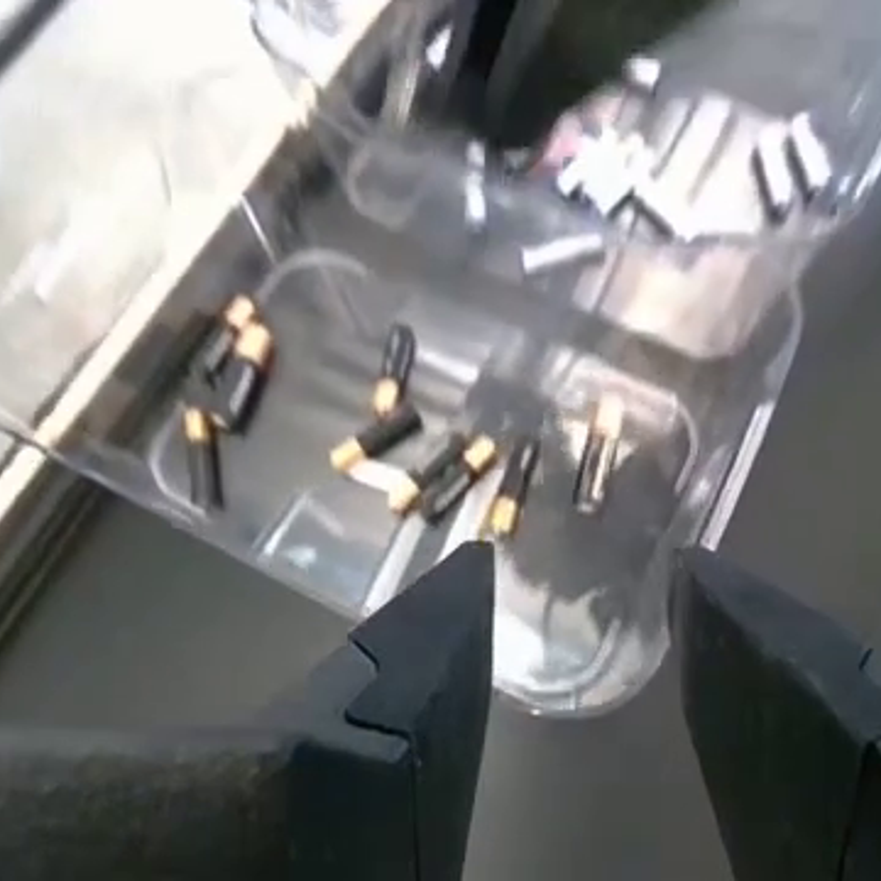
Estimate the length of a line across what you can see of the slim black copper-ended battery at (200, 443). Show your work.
True span ≈ 4.8 cm
Opposite edges: (198, 406), (206, 509)
Span in pixels = √((206 - 198)² + (509 - 406)²) = 103 px
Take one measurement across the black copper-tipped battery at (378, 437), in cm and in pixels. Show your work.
True span ≈ 4.4 cm
Opposite edges: (336, 466), (417, 412)
Span in pixels = √((417 - 336)² + (466 - 412)²) = 97 px
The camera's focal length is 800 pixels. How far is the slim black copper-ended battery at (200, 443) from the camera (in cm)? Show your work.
Depth = focal length × true span / span in pixels = 800 × 4.8 / 103 = 37.3 cm
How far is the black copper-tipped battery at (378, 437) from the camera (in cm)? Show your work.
Depth = focal length × true span / span in pixels = 800 × 4.4 / 97 = 36.3 cm
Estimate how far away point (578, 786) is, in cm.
31.0
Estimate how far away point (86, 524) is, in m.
0.359
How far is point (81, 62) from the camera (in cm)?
168.0
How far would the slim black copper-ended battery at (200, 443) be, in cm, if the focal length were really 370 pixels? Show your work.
Depth = focal length × true span / span in pixels = 370 × 4.8 / 103 = 17.2 cm
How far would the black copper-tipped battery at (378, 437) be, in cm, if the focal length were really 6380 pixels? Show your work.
Depth = focal length × true span / span in pixels = 6380 × 4.4 / 97 = 289.4 cm
